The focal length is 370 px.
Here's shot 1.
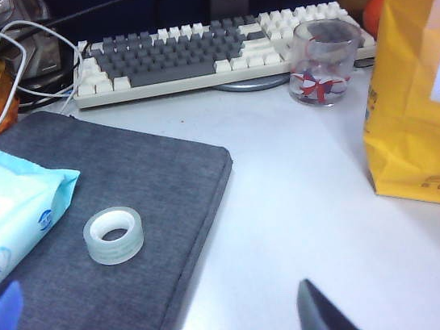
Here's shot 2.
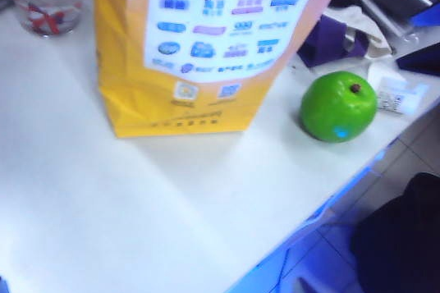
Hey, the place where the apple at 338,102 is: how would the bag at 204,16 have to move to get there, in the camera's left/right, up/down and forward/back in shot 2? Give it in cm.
right by 15.2, down by 4.7, forward by 14.7
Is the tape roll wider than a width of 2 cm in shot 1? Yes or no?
yes
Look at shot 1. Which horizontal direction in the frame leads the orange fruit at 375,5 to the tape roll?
left
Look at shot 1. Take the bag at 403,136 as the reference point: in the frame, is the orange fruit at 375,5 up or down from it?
up
